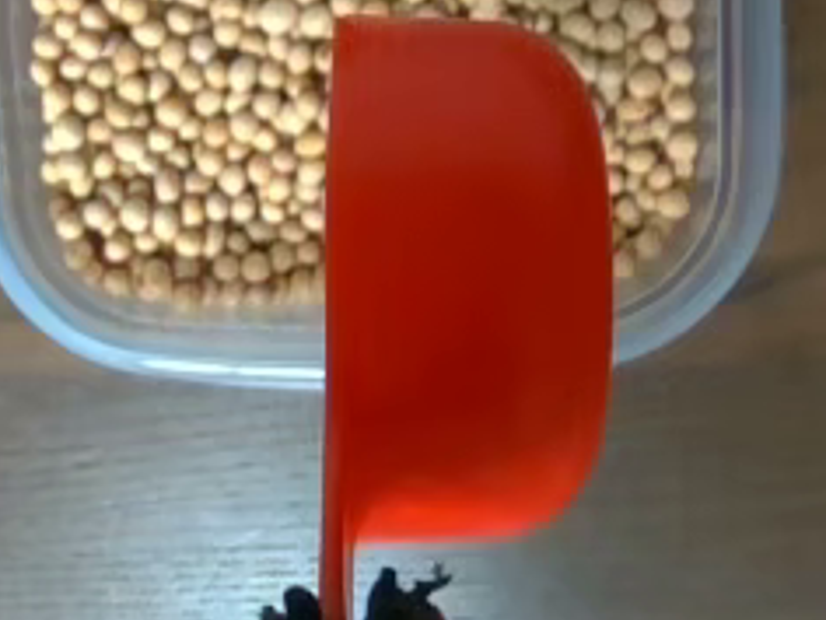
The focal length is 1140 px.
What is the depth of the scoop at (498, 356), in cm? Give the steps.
Physical size ≈ 2.6 cm
Opposite edges: (327, 353), (610, 358)
Size in pixels = √((610 − 327)² + (358 − 353)²) = 283 px
Depth = focal length × physical size ÷ size in pixels = 1140 × 2.6 ÷ 283 = 10.5 cm
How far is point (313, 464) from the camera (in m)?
0.307
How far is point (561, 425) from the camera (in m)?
0.102
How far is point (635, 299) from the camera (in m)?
0.222
